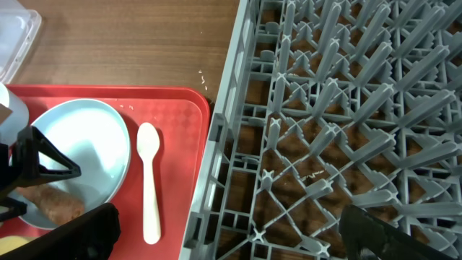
Relative to the handle at (151, 220), is a leftward gripper move in the camera view a move away from or toward it?
toward
Turning the picture 90 degrees anticlockwise into portrait, which half would hold the plate at (82, 126), the bottom or top?
bottom
